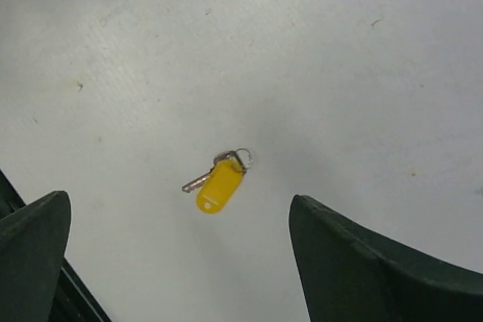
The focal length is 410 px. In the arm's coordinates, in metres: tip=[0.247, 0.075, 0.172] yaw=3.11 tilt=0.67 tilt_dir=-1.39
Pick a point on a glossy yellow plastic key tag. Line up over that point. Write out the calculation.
Glossy yellow plastic key tag: pixel (218, 184)
Where the gripper would land: (220, 129)
Error right in the picture: about -0.001 m
Error up in the picture: about -0.042 m
Picture right, in the arm's axes = (cos(yaw), sin(yaw)) = (cos(3.11), sin(3.11)) = (-1.000, 0.032)
Picture up, in the arm's axes = (-sin(yaw), cos(yaw)) = (-0.032, -1.000)
Move = error right * picture right + error up * picture up = -0.001 * (-1.000, 0.032) + (-0.042) * (-0.032, -1.000) = (0.002, 0.042) m
Target = tip + move = (0.247, 0.075) + (0.002, 0.042) = (0.249, 0.117) m
Length of the move = sqrt(0.002^2 + 0.042^2) = 0.042 m
Lined up before the move (within 0.02 m)? 0.042 >= 0.02, so no
